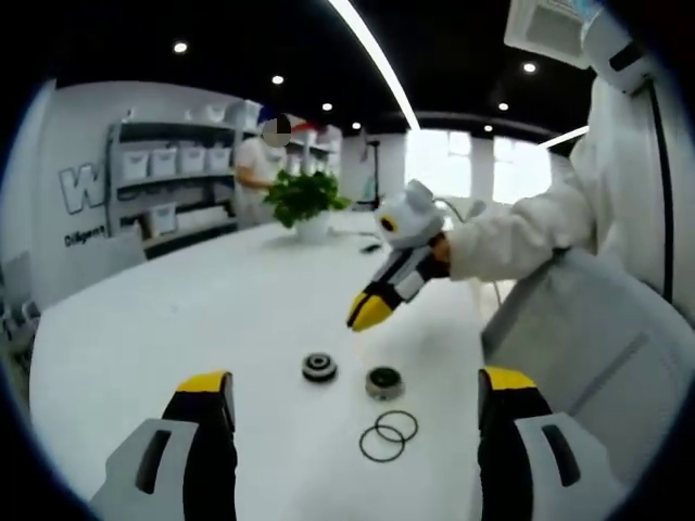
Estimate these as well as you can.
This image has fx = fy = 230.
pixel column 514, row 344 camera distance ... 278 millimetres.
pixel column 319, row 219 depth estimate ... 926 millimetres.
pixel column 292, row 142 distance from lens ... 3143 millimetres.
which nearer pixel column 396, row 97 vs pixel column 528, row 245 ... Pixel column 528, row 245.
